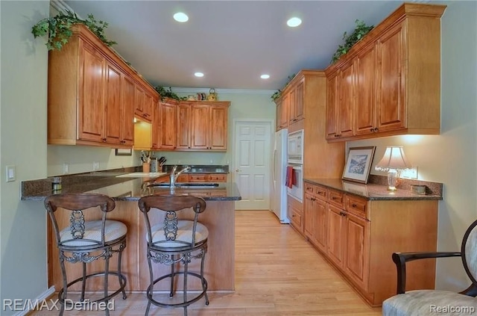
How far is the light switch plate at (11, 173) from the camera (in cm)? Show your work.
Edges: (10, 165), (10, 181)
Real span: about 11.6 cm
Span in the image = 181 - 165 = 16 px
Focal length: about 250 px
Distance = focal length * real span / span in the image = 250 * 11.6 / 16 = 181.2 cm
